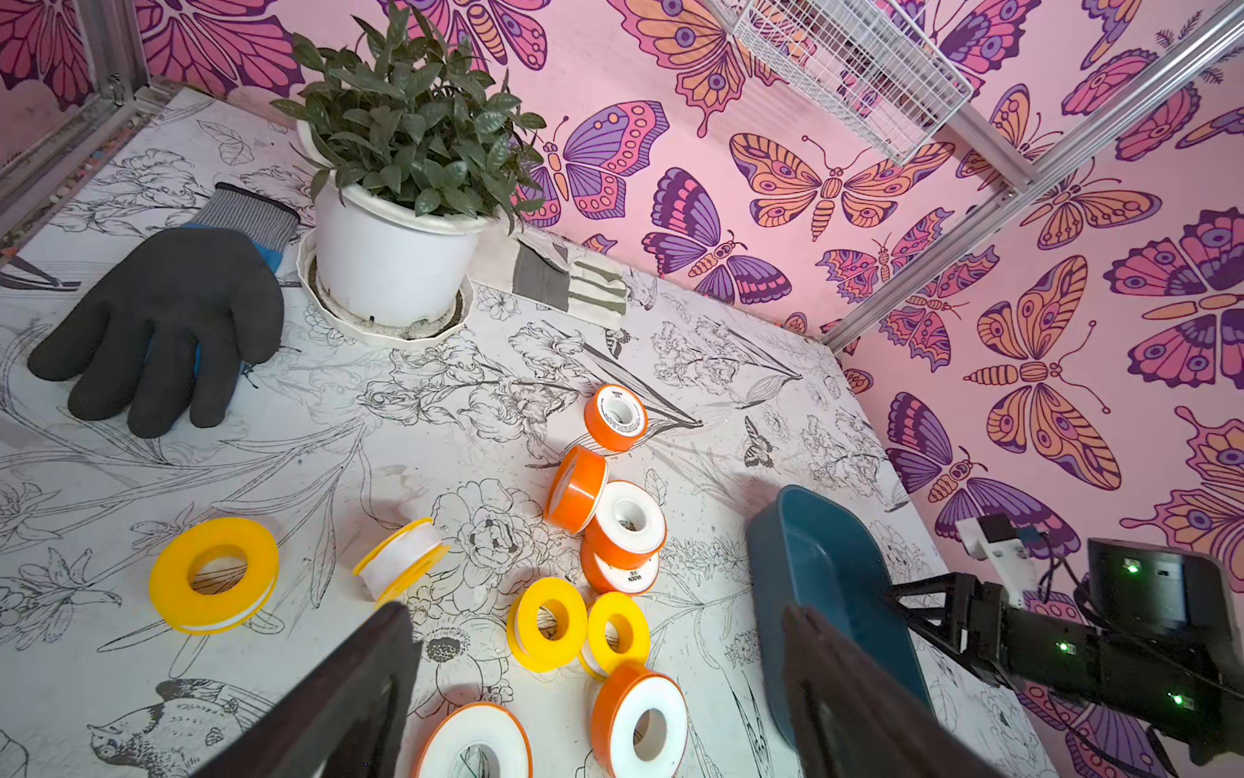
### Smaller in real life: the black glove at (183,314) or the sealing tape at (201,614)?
sealing tape

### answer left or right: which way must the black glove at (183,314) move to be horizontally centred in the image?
right

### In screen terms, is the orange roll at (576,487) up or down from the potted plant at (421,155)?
down

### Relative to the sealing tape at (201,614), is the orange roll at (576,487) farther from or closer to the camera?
farther

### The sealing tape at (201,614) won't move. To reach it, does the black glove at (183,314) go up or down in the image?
down

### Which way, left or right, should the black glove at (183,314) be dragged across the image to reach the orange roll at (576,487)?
right

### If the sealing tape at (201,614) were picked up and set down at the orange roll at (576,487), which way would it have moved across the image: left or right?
right

